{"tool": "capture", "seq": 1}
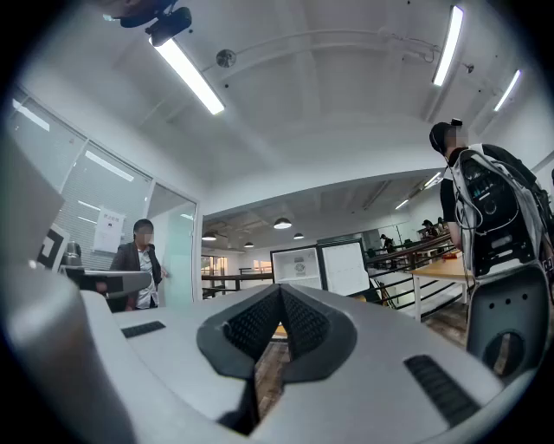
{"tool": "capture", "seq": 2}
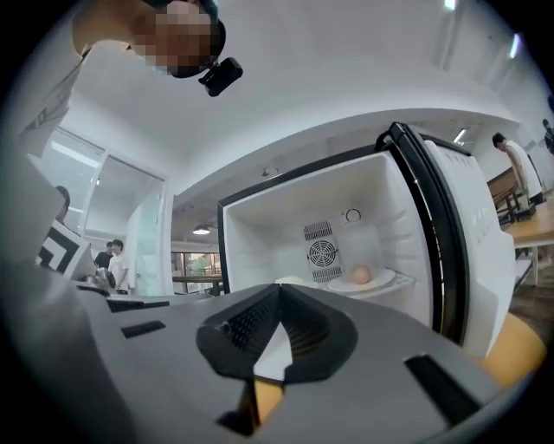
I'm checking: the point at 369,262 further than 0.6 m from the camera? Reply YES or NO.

NO.

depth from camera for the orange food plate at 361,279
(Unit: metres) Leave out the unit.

0.24

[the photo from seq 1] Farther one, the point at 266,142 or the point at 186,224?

point at 266,142

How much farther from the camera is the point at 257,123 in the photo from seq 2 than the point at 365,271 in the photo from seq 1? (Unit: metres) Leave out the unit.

0.48

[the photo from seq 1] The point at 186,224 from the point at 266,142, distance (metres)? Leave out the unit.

2.26

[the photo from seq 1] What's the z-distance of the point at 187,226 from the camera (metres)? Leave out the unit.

2.11

